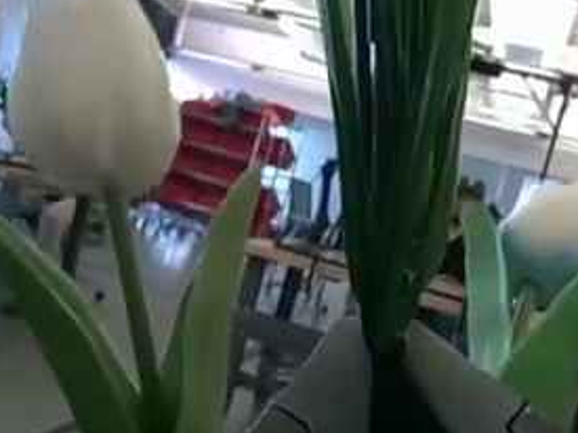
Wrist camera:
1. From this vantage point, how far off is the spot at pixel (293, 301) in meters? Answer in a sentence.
The spot at pixel (293, 301) sits about 3.07 m away.
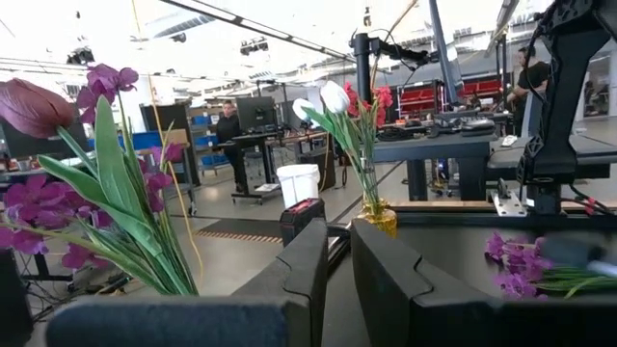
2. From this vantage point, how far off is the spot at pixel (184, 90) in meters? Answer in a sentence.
The spot at pixel (184, 90) sits about 5.42 m away.
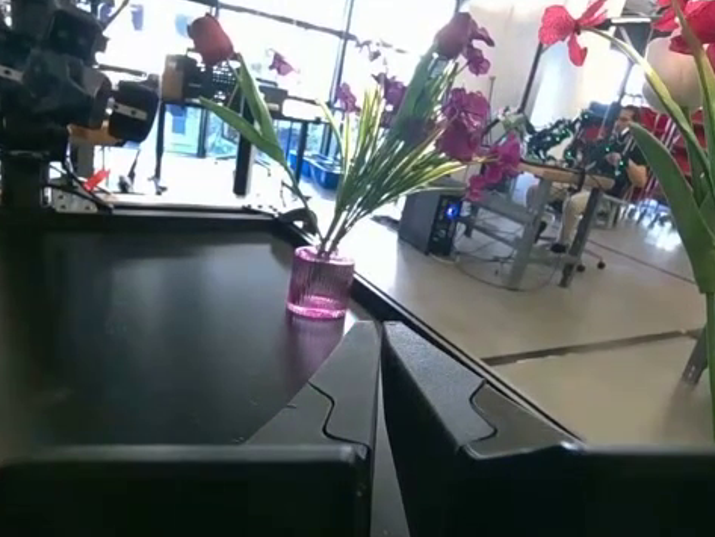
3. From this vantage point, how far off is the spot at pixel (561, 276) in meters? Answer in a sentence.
The spot at pixel (561, 276) sits about 3.66 m away.
